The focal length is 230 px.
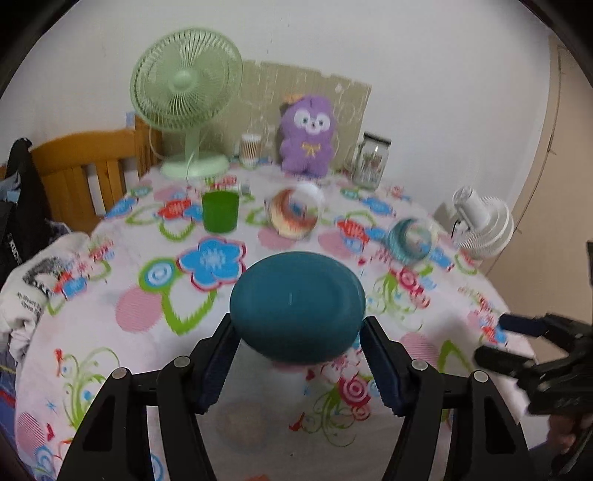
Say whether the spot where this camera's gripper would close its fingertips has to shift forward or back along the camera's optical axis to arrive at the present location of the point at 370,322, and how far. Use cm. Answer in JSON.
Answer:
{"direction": "back", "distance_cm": 3.0}

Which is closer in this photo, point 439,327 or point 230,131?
point 439,327

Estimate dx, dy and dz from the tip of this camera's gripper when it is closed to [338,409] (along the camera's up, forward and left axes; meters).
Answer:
(-0.087, 0.022, -0.032)

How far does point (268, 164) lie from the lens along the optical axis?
1.862ft

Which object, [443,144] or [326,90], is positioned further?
[443,144]

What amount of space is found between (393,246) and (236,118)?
506 mm

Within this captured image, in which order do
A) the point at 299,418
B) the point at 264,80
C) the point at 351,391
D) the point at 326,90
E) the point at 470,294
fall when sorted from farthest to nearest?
1. the point at 326,90
2. the point at 264,80
3. the point at 470,294
4. the point at 351,391
5. the point at 299,418

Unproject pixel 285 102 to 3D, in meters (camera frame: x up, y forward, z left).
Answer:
(0.416, 0.505, 0.035)

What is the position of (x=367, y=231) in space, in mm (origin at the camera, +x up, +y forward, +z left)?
(46, 379, -119)

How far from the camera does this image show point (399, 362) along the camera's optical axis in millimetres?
73

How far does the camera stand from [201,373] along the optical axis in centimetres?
6.7

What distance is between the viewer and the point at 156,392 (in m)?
0.053

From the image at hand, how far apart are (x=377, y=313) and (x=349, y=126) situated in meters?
0.561

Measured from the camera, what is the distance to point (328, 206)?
0.426 meters

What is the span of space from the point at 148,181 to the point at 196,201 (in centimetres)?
17.3

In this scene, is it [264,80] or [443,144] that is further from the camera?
[443,144]

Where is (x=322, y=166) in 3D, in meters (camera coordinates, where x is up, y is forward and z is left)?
(0.232, 0.540, -0.061)

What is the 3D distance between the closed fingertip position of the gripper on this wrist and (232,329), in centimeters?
4.5

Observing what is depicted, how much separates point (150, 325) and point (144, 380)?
0.141 m

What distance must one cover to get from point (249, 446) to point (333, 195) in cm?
45.8

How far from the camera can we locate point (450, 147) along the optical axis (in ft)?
2.104

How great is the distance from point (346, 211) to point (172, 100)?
0.393 m

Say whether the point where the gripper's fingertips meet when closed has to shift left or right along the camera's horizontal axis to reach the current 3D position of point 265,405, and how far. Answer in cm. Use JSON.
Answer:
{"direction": "left", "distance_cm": 2.5}

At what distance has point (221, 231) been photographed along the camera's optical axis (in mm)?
300

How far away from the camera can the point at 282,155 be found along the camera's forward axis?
0.529 m

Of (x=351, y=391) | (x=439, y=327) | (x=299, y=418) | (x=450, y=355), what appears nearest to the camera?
(x=299, y=418)

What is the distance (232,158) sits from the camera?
1.880ft
